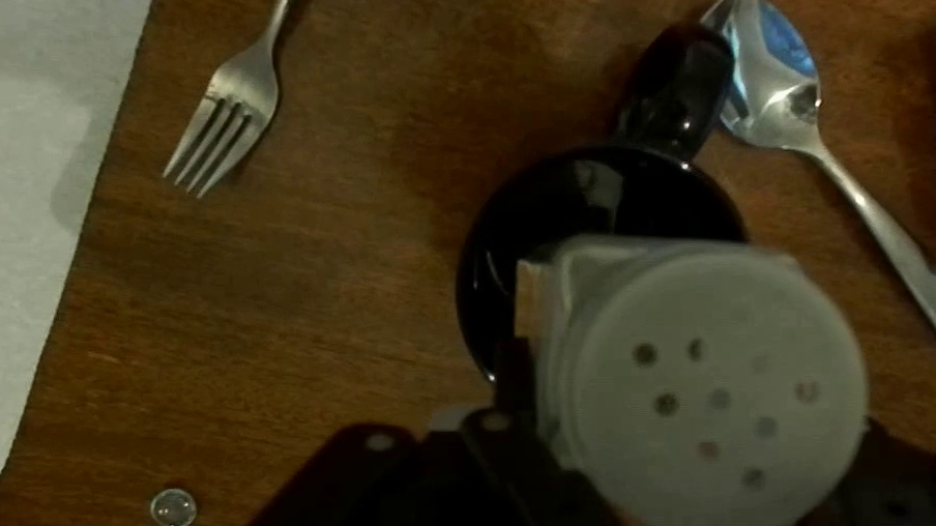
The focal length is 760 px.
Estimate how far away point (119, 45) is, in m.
0.277
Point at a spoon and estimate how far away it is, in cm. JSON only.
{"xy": [772, 64], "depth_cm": 26.6}
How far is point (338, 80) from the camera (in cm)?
28.2
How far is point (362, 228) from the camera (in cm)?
29.5
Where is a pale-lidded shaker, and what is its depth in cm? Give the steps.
Pixel: (715, 390)
Endpoints: (535, 393), (868, 393)
Size in the image = 868 - 535 = 333 px
Physical size ≈ 5.2 cm
Depth = focal length × physical size / size in the image = 760 × 5.2 / 333 = 11.9 cm
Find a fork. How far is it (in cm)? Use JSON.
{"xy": [244, 94], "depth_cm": 27.9}
